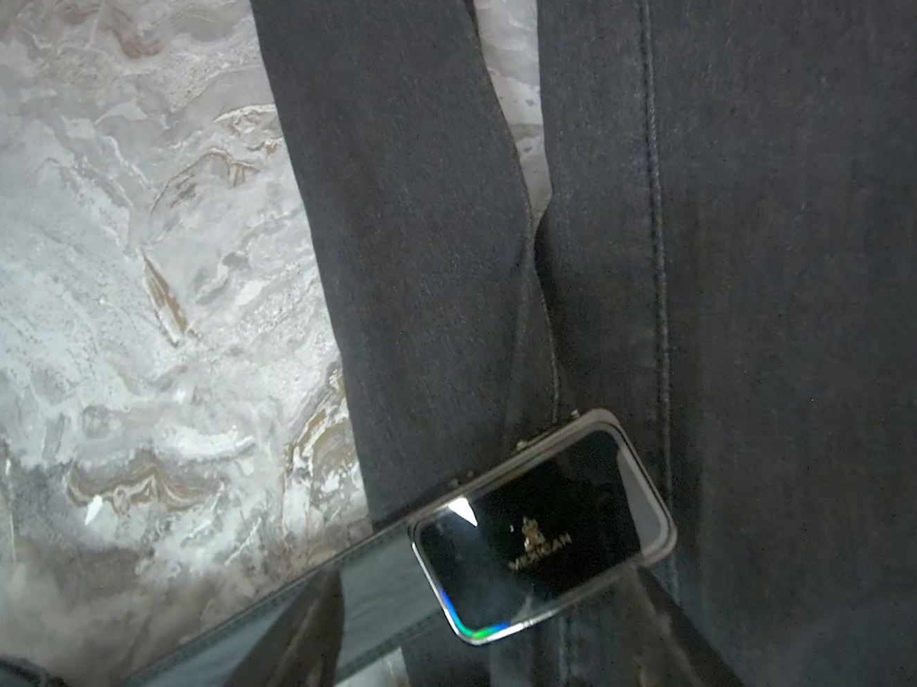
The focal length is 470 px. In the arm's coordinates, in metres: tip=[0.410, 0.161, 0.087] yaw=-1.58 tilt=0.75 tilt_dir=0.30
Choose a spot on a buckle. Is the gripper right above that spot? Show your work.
Buckle: pixel (536, 537)
Going straight down, the gripper lands at: (525, 556)
Error right in the image ≈ 0.003 m
Error up in the image ≈ 0.005 m
Image right, in the arm's axes = (cos(yaw), sin(yaw)) = (cos(-1.58), sin(-1.58)) = (-0.009, -1.000)
Image up, in the arm's axes = (-sin(yaw), cos(yaw)) = (1.000, -0.009)
Move = error right × image right + error up × image up = 0.003 × (-0.009, -1.000) + 0.005 × (1.000, -0.009) = (0.005, -0.003) m
Target = tip + move = (0.410, 0.161) + (0.005, -0.003) = (0.415, 0.158) m
Length of the move = √(0.005² + (-0.003)²) = 0.006 m
Lined up (within 0.02 m)? 0.006 < 0.02, so yes
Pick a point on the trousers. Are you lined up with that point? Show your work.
Trousers: pixel (769, 284)
Going straight down, the gripper lands at: (525, 556)
Error right in the image ≈ 0.073 m
Error up in the image ≈ 0.074 m
Image right, in the arm's axes = (cos(yaw), sin(yaw)) = (cos(-1.58), sin(-1.58)) = (-0.009, -1.000)
Image up, in the arm's axes = (-sin(yaw), cos(yaw)) = (1.000, -0.009)
Move = error right × image right + error up × image up = 0.073 × (-0.009, -1.000) + 0.074 × (1.000, -0.009) = (0.073, -0.074) m
Target = tip + move = (0.410, 0.161) + (0.073, -0.074) = (0.483, 0.087) m
Length of the move = √(0.073² + (-0.074)²) = 0.104 m
Lined up (within 0.02 m)? 0.104 ≥ 0.02, so no
